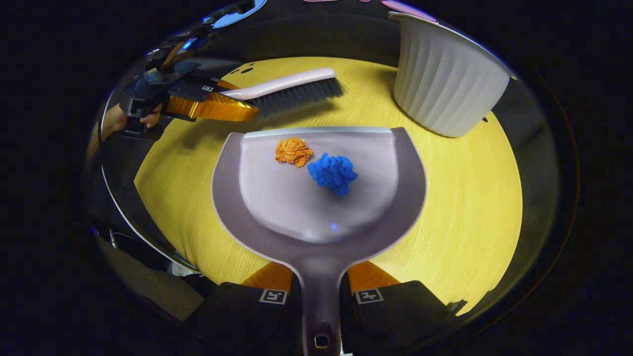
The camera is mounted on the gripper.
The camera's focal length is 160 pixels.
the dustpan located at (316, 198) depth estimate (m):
0.173
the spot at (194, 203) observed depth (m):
0.211
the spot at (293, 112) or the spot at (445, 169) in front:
spot at (445, 169)
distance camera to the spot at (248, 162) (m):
0.188
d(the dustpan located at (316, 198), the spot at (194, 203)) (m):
0.217
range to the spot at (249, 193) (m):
0.176
